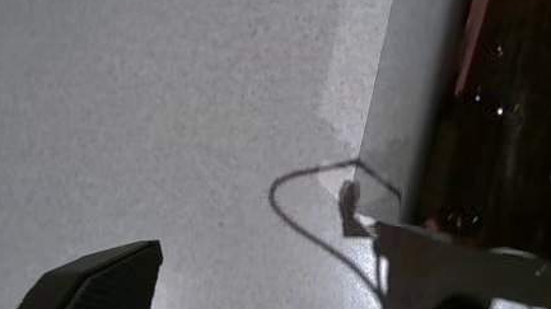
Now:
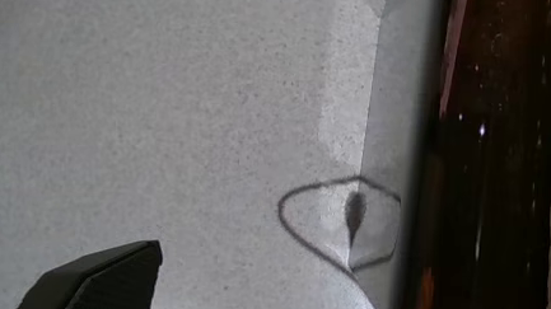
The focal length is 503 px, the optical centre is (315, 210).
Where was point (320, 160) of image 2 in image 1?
[327, 101]
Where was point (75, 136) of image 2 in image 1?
[76, 60]
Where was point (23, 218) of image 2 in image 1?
[18, 140]
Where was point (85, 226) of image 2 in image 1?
[82, 153]
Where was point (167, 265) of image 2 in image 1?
[163, 197]
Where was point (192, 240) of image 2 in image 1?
[191, 174]
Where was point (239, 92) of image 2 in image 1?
[249, 24]
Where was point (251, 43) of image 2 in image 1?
out of view
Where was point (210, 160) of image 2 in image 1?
[214, 94]
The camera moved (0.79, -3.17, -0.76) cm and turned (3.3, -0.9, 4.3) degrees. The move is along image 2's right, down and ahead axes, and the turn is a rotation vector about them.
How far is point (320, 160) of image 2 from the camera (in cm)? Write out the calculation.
Same point in image 1: (327, 101)
Lens distortion: small
Without the rotation = (327, 101) rotated by (-3.3, 0.9, -4.3) degrees = (328, 130)
Shift in y = 130 - 160 = -30 px
Pixels from centre = 130 - 210 = -80 px
Depth = (focal length * move down - pixels from centre * move ahead) / shift = (503 * (-3.17) - (-80) * (-0.76)) / (-30) = (-1594.51 - 60.8) / (-30) = -1655.31 / (-30) = 55.2 cm
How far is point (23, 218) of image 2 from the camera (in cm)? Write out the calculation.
Same point in image 1: (18, 140)
Lens distortion: small
Without the rotation = (18, 140) rotated by (-3.3, 0.9, -4.3) degrees = (27, 192)
Shift in y = 192 - 218 = -26 px
Pixels from centre = 192 - 210 = -18 px
Depth = (focal length * move down - pixels from centre * move ahead) / shift = (503 * (-3.17) - (-18) * (-0.76)) / (-26) = (-1594.51 - 13.68) / (-26) = -1608.19 / (-26) = 61.9 cm
